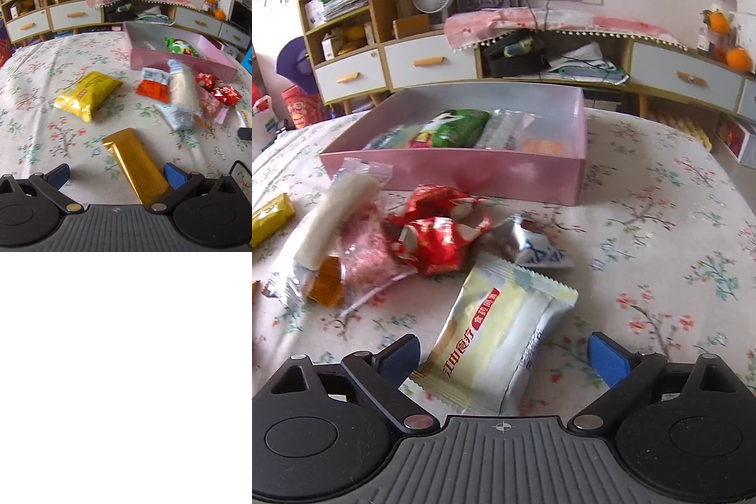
which one closer to camera, the spot at column 6, row 124 or the long gold foil bar at column 135, row 166? Reply in plain English.
=> Between the spot at column 6, row 124 and the long gold foil bar at column 135, row 166, the one that comes first in depth is the long gold foil bar at column 135, row 166.
For this image, determine the depth of the spot at column 182, row 188. Reply in plain English.
=> The z-distance from the camera to the spot at column 182, row 188 is 3.0 inches.
distance from the long gold foil bar at column 135, row 166 to the spot at column 182, row 188? Reply in plain English.
=> Between the long gold foil bar at column 135, row 166 and the spot at column 182, row 188, the distance is 2.7 inches.
Estimate depth: the spot at column 89, row 49. Reply in plain English.
=> The spot at column 89, row 49 appears at a camera distance of 11.7 inches.
What's the depth to the spot at column 228, row 135? Reply in plain English.
=> From the viewpoint of this photo, the spot at column 228, row 135 is 7.3 inches away.
